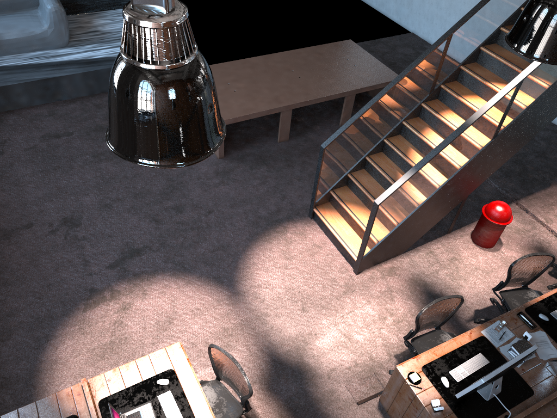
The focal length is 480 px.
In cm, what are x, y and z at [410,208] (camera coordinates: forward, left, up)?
(596, -164, 0)

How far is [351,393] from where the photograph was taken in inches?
202

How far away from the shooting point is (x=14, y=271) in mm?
5937

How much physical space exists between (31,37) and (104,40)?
4.27 ft

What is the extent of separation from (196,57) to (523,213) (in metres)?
7.14

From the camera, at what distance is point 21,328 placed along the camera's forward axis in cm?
540

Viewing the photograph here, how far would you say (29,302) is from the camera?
565cm

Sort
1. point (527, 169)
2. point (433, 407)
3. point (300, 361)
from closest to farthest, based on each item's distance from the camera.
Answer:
point (433, 407) → point (300, 361) → point (527, 169)

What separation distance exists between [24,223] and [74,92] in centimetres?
318

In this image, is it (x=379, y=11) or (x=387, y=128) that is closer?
(x=387, y=128)

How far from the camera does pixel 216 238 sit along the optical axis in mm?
6598

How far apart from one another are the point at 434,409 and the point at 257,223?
11.3 feet

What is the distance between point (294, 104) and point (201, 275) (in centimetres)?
330

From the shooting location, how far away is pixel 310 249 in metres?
6.59

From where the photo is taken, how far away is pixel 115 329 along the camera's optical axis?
549cm

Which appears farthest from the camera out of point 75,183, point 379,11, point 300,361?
point 379,11

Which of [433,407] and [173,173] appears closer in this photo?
[433,407]

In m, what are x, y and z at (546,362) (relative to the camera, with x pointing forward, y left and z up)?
(4.79, -2.67, -1.52)

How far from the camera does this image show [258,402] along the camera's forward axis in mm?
5014

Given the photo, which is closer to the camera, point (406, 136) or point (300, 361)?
point (300, 361)

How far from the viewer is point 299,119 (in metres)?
8.82

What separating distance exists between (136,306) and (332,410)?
2.53 metres

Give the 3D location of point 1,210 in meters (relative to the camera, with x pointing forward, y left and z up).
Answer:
(6.64, 3.81, -0.03)
